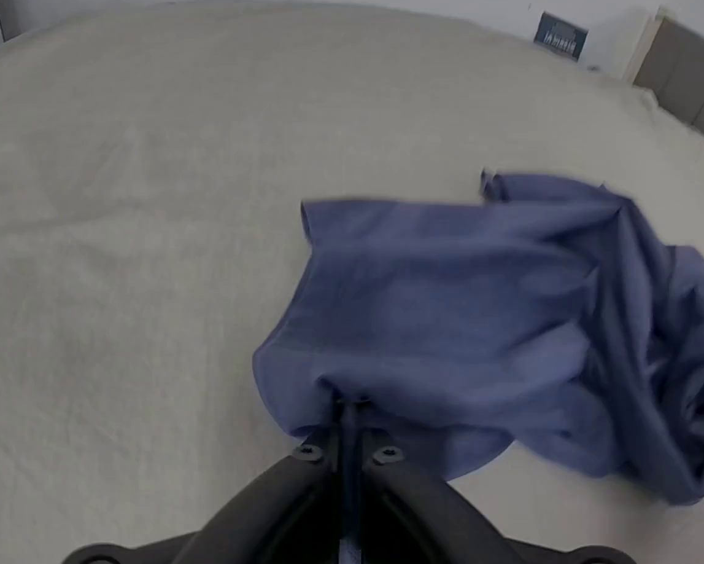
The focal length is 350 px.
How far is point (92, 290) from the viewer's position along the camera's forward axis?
0.17m

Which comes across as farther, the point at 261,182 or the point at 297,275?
the point at 261,182

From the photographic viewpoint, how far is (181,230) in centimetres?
19.8

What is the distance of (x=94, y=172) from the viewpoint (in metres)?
0.22

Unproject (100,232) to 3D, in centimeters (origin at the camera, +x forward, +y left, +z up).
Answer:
(18.7, 16.4, 3.2)

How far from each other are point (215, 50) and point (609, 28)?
1.17m

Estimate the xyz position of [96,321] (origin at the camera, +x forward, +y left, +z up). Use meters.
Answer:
(0.156, 0.140, -0.022)

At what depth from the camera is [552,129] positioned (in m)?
0.36

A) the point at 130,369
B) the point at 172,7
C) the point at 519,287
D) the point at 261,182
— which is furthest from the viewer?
the point at 172,7

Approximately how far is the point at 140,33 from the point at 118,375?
641mm

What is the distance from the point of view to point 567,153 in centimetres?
33.0

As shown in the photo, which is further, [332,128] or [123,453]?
[332,128]

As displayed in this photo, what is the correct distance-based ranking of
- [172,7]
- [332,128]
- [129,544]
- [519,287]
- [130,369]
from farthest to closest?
[172,7] > [332,128] > [519,287] > [130,369] > [129,544]

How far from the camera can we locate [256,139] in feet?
0.85

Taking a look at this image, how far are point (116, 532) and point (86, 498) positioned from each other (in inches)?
0.84

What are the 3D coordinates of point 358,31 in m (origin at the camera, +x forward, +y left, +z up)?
(0.496, -0.011, 0.429)

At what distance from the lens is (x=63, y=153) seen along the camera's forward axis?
8.98 inches

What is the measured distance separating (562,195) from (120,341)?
29.2cm

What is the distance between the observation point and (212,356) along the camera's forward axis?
15.8 centimetres

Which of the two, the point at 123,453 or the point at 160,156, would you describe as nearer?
the point at 123,453

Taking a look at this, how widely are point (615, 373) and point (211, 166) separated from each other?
295 mm

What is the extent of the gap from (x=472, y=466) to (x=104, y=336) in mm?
195

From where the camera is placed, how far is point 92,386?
13.7cm
